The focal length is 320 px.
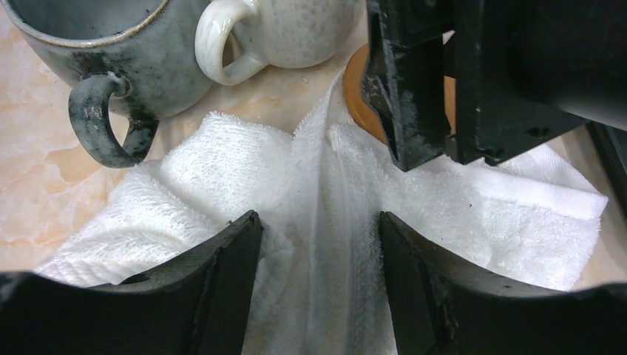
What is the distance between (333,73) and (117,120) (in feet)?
0.516

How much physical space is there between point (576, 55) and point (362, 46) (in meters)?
0.156

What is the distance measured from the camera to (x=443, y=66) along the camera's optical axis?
111 mm

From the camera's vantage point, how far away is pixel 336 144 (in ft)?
0.558

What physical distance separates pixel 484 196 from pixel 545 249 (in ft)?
0.156

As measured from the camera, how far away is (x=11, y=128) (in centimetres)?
21.8

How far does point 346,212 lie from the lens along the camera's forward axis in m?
0.156

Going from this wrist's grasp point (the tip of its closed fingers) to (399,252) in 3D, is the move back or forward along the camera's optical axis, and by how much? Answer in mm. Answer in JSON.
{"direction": "back", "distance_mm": 37}

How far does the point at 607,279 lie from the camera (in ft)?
0.711

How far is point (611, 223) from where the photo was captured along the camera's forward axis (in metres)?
0.224

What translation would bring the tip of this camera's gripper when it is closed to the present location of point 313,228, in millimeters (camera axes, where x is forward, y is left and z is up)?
(1, 3, -4)

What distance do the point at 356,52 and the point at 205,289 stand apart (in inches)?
7.19

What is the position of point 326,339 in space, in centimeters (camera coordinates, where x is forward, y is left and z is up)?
(14.2, -0.3, -7.2)

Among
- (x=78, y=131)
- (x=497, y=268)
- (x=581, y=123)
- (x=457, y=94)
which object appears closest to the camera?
(x=457, y=94)

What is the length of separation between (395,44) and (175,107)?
0.145 m

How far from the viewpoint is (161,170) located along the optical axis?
0.522 ft

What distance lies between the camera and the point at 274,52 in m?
0.194

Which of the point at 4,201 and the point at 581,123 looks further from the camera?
the point at 4,201

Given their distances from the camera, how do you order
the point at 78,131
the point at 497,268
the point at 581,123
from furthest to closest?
1. the point at 497,268
2. the point at 78,131
3. the point at 581,123

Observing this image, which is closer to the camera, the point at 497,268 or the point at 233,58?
the point at 497,268

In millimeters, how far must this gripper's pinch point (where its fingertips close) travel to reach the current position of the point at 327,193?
16

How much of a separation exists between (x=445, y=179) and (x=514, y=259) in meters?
0.062

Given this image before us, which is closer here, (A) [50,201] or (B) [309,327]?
(B) [309,327]

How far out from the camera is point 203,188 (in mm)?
157

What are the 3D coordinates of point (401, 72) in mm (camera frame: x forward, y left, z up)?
(106, -28, 35)

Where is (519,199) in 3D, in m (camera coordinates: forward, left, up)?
(0.190, -0.121, -0.013)

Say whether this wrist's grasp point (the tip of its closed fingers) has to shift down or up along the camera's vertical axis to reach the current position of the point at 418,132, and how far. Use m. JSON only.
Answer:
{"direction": "up", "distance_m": 0.037}
